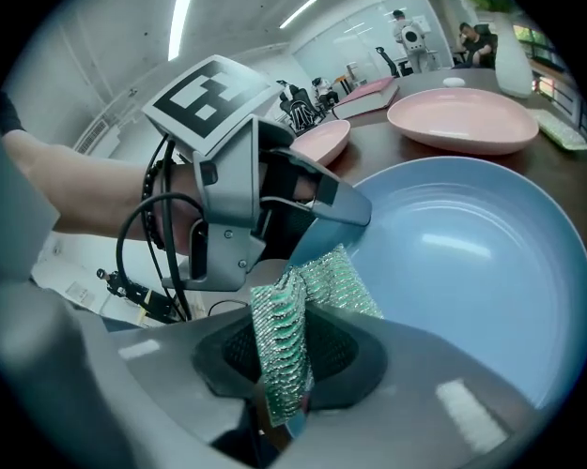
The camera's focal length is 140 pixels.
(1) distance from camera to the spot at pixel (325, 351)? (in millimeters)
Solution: Approximately 57 mm.
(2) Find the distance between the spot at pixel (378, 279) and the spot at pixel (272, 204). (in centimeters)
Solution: I'd say 10.4 cm.
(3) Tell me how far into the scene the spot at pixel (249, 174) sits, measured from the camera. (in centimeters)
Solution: 8.1 cm.
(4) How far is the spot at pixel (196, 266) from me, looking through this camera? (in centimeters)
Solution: Roughly 10.3 cm from the viewpoint.
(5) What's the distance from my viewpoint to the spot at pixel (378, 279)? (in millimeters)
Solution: Depth: 103 mm.
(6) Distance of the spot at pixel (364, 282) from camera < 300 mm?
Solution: yes
